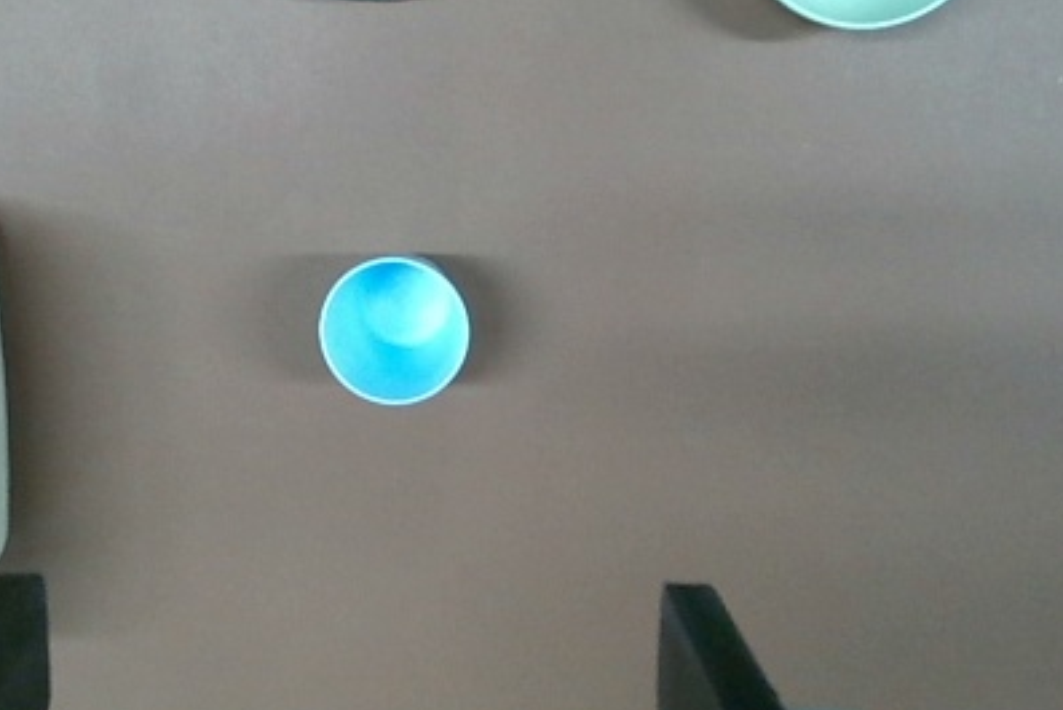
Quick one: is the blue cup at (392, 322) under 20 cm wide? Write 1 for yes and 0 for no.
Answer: 1
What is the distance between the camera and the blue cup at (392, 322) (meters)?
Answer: 0.615
